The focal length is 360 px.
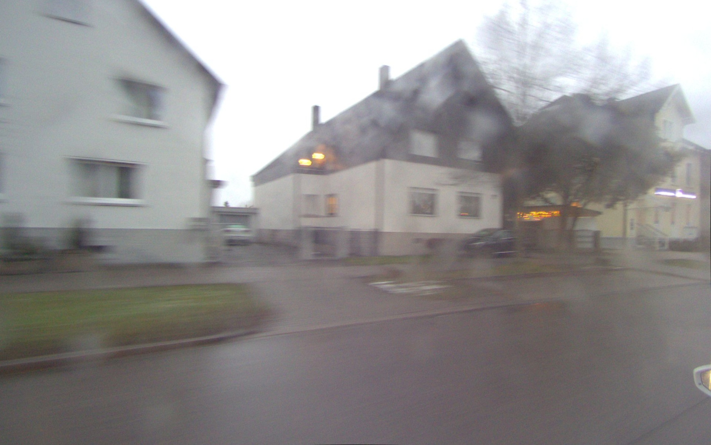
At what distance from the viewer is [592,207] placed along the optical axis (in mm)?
29859

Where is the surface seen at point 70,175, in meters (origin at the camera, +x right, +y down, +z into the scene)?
(-9.07, -1.52, 11.51)

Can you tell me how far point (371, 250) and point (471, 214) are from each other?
658 centimetres

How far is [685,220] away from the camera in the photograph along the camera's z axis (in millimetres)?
33058

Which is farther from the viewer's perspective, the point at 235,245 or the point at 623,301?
the point at 235,245

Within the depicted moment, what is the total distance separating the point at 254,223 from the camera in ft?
102

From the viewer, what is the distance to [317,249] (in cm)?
1824

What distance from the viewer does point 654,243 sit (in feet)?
89.3

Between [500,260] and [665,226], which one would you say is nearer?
[500,260]

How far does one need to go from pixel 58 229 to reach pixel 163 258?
302 cm

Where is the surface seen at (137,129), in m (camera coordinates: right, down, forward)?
(-7.42, -3.08, 12.26)

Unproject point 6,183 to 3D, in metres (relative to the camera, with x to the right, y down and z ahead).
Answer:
(-10.31, -1.16, 10.70)

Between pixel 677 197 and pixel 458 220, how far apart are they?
84.6 ft

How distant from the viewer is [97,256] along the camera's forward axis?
1145 centimetres

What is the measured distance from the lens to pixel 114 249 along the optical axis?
11967mm

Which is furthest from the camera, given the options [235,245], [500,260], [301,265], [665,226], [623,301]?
[665,226]

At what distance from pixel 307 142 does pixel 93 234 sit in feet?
41.4

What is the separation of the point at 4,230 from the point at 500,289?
13.4 meters

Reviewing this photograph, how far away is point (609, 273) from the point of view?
13.1 m

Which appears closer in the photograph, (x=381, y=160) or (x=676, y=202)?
(x=381, y=160)

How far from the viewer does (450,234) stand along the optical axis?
17.0 meters

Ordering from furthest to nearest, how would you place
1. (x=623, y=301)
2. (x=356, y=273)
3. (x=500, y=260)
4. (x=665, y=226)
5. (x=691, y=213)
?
(x=691, y=213) → (x=665, y=226) → (x=500, y=260) → (x=356, y=273) → (x=623, y=301)

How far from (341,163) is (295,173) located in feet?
10.3
